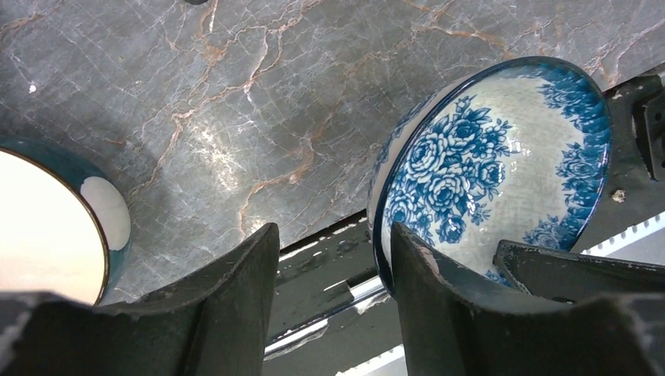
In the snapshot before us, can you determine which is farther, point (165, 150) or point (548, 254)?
point (165, 150)

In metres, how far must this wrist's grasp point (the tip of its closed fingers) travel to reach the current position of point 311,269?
0.11

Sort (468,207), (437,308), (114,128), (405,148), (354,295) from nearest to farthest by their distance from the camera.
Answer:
(437,308) < (405,148) < (468,207) < (114,128) < (354,295)

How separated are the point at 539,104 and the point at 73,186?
216mm

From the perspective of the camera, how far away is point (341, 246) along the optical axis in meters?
0.25

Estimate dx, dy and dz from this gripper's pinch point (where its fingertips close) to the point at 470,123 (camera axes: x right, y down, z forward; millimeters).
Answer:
(67, -51, 16)

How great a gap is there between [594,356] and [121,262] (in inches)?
8.24

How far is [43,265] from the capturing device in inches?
6.48

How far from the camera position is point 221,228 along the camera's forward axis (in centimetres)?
23.5

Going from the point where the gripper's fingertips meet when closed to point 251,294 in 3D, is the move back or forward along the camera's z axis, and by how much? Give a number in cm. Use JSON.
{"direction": "back", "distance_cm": 5.1}

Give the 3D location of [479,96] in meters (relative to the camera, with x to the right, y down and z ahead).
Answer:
(0.063, -0.041, 0.150)

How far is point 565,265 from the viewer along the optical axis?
15.9cm

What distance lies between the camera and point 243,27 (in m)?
0.20

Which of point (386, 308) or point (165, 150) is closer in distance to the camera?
point (165, 150)

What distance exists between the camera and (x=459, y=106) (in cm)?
15.5

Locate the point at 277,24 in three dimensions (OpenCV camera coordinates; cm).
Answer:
(-3.7, -10.1, 20.7)

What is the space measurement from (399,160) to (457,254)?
88 millimetres

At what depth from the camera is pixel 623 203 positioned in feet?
0.90

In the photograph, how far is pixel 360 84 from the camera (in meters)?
0.22

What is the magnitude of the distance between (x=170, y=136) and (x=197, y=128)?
1.8 centimetres

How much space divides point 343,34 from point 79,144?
0.18 metres

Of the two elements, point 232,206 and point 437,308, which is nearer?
point 437,308

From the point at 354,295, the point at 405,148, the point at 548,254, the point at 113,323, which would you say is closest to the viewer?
the point at 113,323

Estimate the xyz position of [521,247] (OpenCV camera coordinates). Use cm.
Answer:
(9.3, 3.0, 17.1)

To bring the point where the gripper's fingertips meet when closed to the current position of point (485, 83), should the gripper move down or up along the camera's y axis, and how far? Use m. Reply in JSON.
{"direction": "up", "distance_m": 0.061}

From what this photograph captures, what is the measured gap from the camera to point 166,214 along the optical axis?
0.23m

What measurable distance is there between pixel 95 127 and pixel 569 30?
0.32 m
